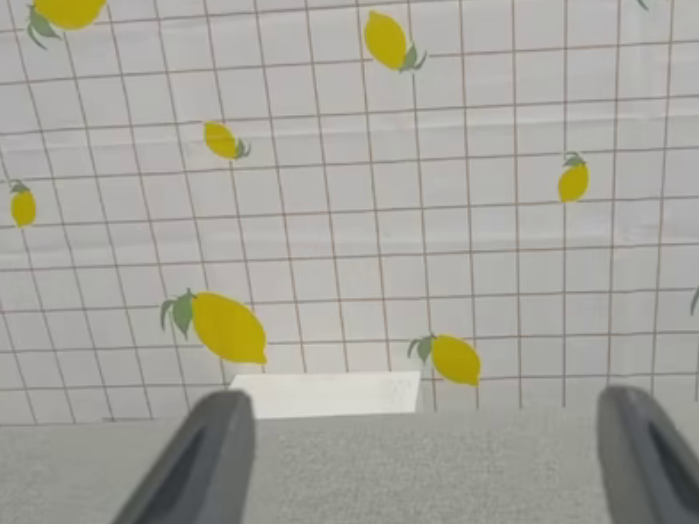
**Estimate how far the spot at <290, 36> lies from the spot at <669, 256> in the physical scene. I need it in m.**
0.451 meters

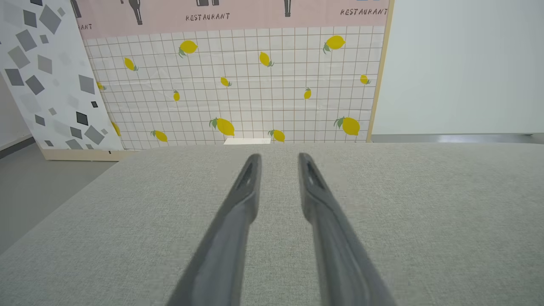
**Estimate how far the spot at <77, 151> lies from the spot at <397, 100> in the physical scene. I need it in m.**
1.787 meters

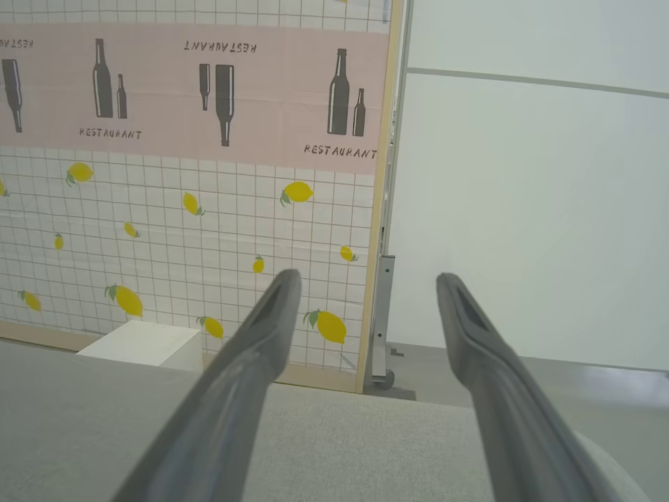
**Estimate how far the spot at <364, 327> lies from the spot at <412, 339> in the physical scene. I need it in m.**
0.255 meters

